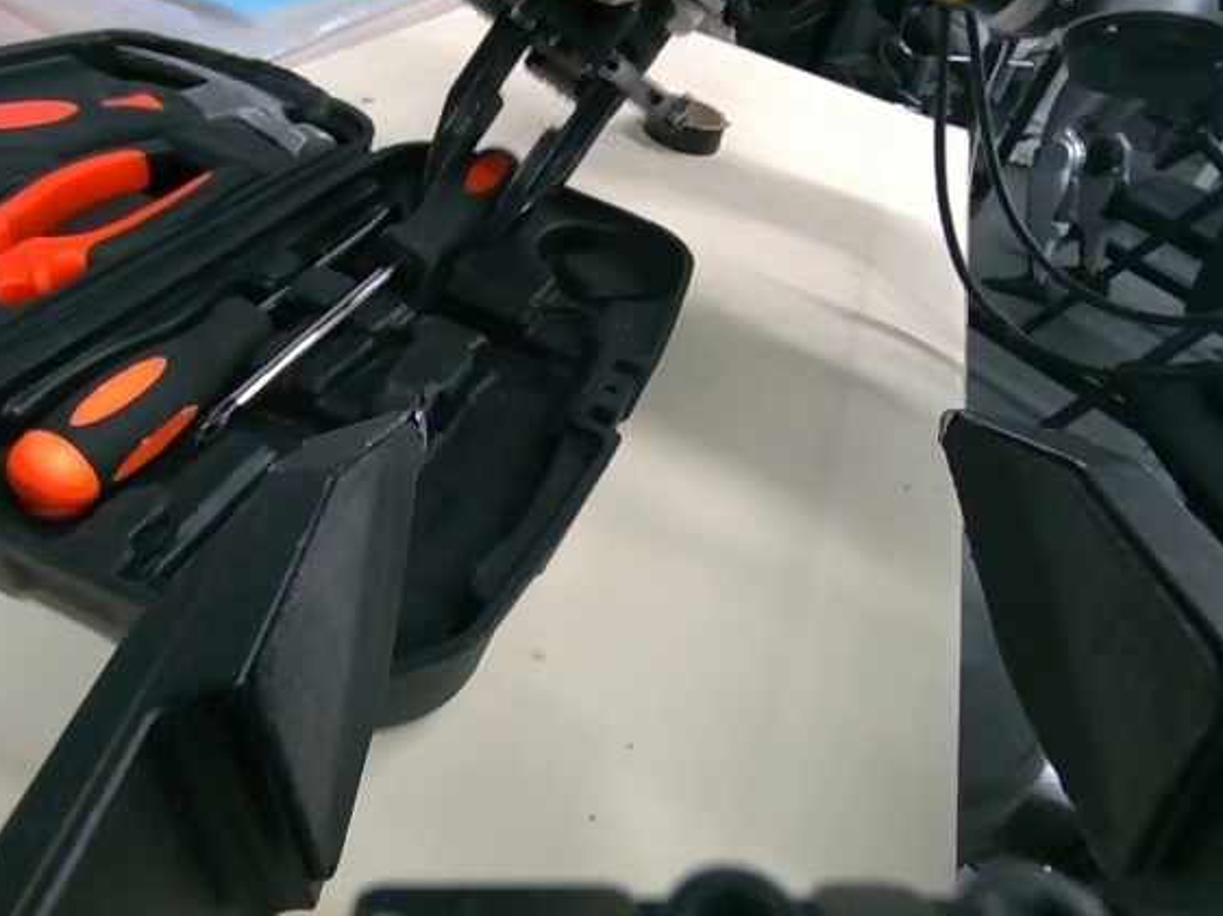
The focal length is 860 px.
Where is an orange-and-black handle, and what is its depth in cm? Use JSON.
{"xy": [125, 416], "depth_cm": 21.1}
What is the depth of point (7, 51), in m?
0.311
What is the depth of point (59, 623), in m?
0.196
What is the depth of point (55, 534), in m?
0.192
